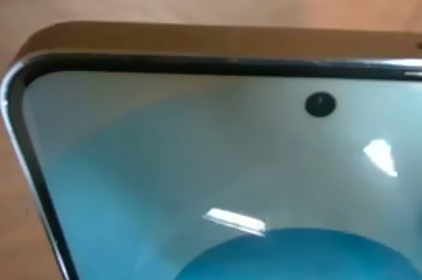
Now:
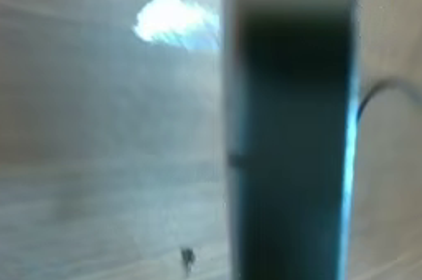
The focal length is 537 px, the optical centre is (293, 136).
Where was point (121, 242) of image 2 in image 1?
hidden
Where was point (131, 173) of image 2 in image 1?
hidden
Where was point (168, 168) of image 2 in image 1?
hidden
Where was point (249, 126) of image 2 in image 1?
moved
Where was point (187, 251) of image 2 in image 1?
hidden
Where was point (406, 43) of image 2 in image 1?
out of view
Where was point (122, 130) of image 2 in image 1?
hidden
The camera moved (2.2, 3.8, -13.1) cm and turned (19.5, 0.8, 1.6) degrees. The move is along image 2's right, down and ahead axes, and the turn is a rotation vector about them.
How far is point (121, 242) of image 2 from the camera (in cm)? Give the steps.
Match in image 1: hidden, so can't triangulate
Depth ≈ 26.7 cm
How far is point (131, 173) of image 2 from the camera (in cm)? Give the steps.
Match in image 1: hidden, so can't triangulate
Depth ≈ 25.2 cm
